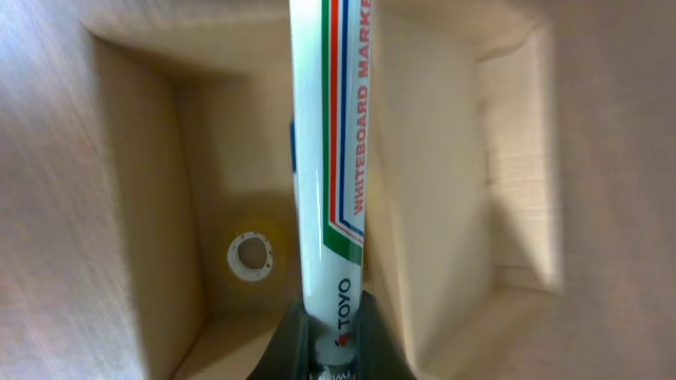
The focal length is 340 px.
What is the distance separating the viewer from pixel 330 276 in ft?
0.246

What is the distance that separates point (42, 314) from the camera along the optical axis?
266 mm

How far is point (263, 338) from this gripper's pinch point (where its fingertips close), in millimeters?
169

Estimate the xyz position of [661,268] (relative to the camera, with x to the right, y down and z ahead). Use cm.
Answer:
(28.6, 7.0, 29.8)

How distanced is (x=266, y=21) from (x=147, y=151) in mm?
105

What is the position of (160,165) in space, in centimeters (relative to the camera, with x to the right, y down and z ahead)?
(-11.2, -1.5, 21.8)

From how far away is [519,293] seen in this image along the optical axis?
0.941 ft

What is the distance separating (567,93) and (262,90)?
249 mm

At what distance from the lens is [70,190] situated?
0.857 ft

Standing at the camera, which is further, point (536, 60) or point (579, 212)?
point (579, 212)

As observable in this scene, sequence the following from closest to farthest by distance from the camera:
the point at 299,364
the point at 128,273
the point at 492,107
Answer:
1. the point at 299,364
2. the point at 128,273
3. the point at 492,107

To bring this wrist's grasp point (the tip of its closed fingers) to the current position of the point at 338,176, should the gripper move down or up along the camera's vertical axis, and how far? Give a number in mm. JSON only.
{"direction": "up", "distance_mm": 37}

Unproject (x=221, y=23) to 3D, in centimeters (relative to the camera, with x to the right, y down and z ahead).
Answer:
(-5.5, -8.1, 16.6)

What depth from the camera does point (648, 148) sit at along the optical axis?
11.38 inches

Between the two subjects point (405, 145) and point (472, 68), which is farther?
point (472, 68)

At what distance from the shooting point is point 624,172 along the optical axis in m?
0.289

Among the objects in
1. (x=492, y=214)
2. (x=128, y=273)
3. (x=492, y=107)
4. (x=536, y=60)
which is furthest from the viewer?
(x=492, y=214)

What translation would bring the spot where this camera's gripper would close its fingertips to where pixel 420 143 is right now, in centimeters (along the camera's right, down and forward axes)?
(5.0, -6.1, 10.3)

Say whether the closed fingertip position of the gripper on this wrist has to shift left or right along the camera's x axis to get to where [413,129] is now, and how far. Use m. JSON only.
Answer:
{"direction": "right", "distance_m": 0.044}

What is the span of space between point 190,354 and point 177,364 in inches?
0.60

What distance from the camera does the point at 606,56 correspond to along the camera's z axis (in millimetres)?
281

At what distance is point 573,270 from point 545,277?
0.061m

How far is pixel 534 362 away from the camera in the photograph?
0.296 metres

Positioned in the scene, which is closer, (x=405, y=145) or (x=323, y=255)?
(x=323, y=255)

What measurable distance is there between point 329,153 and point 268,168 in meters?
0.205

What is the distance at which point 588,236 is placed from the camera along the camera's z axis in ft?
0.955

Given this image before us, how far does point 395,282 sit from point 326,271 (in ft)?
0.379
